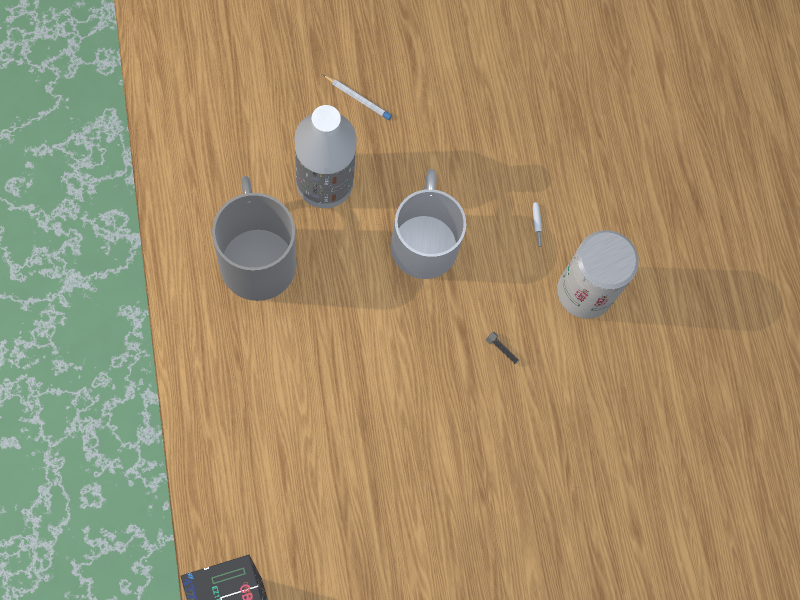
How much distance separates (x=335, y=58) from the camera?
4.949 feet

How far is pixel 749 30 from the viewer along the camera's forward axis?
1557 mm

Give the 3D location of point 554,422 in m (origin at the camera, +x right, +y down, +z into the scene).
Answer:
(0.172, 0.136, 1.397)

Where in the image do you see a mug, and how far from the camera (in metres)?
(427, 231), 1.448 metres

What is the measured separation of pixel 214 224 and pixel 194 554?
0.35m

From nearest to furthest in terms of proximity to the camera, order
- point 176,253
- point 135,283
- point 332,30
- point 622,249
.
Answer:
1. point 622,249
2. point 176,253
3. point 332,30
4. point 135,283

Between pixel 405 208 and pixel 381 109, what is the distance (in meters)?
0.15

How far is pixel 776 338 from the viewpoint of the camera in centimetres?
144.3

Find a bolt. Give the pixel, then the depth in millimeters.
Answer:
(501, 347), 1409 millimeters

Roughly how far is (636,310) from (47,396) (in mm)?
1220

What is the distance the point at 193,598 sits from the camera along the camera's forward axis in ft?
3.45

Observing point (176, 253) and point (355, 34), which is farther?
point (355, 34)

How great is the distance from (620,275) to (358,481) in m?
0.36

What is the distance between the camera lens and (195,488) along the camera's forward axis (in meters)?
1.35

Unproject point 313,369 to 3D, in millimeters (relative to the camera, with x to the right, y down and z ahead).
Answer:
(-96, 77, 1396)

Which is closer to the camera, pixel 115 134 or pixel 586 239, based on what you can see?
pixel 586 239

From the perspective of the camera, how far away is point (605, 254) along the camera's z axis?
132.8 centimetres

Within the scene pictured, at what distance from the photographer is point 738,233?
1477 mm

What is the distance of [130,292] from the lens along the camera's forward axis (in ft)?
7.58
